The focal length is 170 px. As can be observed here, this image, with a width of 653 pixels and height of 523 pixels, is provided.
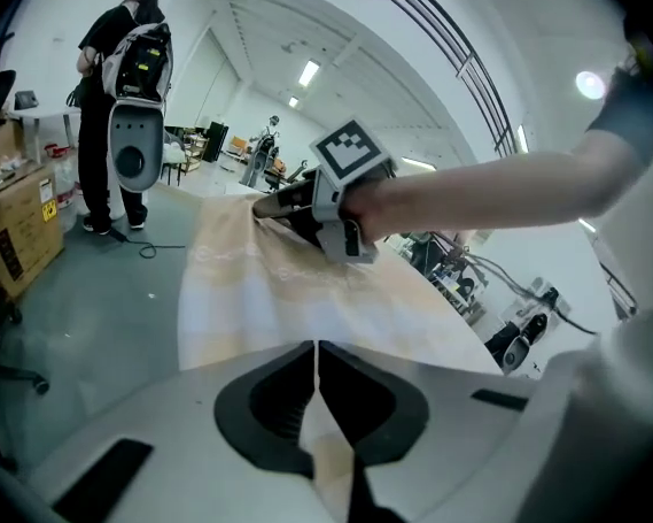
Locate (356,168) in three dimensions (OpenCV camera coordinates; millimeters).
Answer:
(31, -93, 160)

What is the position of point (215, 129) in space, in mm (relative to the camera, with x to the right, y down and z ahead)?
(-2750, -3317, 3188)

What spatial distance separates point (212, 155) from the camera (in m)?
3.590

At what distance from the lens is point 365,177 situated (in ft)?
0.581

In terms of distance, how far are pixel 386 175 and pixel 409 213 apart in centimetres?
5.1

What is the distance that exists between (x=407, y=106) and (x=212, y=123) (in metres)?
4.352

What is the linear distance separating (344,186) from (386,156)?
52 millimetres

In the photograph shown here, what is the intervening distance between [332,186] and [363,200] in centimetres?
3.6

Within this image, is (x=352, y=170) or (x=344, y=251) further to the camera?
(x=344, y=251)

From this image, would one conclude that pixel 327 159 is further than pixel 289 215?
No

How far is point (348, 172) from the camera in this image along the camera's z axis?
0.535ft

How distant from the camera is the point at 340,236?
0.672ft

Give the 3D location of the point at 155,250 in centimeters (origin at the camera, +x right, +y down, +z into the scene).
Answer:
(-113.1, -7.1, 85.1)

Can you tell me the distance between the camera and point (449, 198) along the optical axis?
14.3 cm

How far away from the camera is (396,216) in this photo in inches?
6.77

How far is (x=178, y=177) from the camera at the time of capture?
1973mm

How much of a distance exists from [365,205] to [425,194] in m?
0.062

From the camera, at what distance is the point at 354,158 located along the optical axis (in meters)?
0.159

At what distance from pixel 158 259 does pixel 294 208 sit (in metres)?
1.196

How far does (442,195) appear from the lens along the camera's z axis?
145 mm
